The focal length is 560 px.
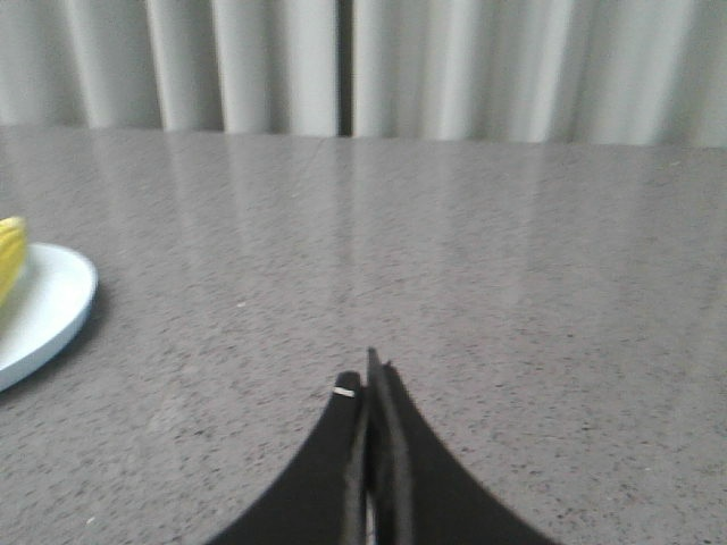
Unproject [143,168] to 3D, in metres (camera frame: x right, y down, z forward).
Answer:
(-0.247, -0.104, 0.643)

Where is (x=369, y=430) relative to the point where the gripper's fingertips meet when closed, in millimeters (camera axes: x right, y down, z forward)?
(-1, -5, -27)

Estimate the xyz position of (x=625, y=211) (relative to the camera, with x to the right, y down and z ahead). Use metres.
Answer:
(0.251, -0.045, 0.532)

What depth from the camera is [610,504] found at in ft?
0.828

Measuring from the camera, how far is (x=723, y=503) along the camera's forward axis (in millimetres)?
252

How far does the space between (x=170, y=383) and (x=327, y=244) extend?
0.630ft

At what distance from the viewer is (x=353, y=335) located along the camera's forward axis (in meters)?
0.364

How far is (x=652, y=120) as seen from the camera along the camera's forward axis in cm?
69.9

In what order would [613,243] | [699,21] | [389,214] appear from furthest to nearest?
[699,21] → [389,214] → [613,243]

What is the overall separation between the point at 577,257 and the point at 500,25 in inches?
14.41

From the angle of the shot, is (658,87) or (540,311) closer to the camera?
(540,311)

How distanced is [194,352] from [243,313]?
0.155 ft

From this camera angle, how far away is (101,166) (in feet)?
2.137

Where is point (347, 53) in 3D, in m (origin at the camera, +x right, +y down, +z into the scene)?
(-0.016, -0.264, 0.723)

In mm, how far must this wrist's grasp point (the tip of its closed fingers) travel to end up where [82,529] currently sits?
196

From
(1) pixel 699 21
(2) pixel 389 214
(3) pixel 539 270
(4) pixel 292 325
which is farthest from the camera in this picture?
(1) pixel 699 21

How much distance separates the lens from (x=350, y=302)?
39.7 centimetres

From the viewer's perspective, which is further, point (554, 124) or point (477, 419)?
point (554, 124)

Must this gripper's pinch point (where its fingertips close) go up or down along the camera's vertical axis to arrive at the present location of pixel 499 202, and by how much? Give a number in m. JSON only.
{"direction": "up", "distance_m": 0.088}

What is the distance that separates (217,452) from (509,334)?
19.4 centimetres

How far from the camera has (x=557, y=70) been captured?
67.7 cm

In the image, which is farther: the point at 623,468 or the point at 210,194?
the point at 210,194

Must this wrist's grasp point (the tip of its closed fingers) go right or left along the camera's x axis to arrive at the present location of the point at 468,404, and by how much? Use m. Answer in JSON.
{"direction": "right", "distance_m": 0.057}

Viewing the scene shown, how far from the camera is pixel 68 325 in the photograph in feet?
1.123

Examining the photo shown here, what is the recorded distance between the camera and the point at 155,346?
1.162 ft

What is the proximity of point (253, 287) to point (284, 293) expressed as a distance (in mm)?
26
